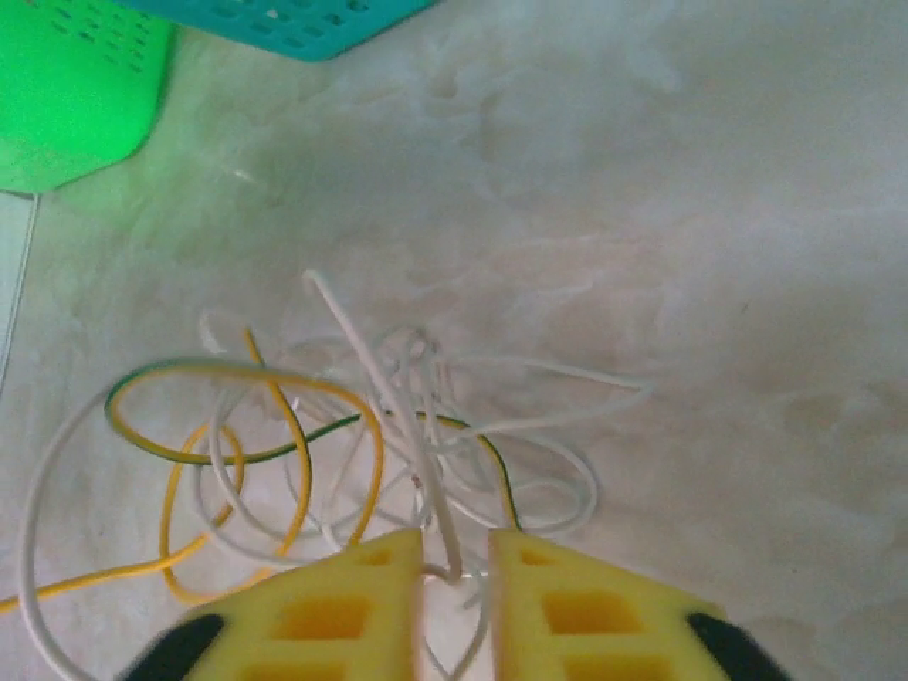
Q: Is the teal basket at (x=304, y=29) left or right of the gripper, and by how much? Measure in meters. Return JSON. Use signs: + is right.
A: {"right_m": -0.051}
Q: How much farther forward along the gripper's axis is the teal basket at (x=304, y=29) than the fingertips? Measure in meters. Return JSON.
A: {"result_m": 0.147}
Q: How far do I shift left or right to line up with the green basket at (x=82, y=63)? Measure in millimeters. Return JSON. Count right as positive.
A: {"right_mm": -179}
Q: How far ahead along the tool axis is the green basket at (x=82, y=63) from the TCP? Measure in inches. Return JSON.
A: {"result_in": 9.1}
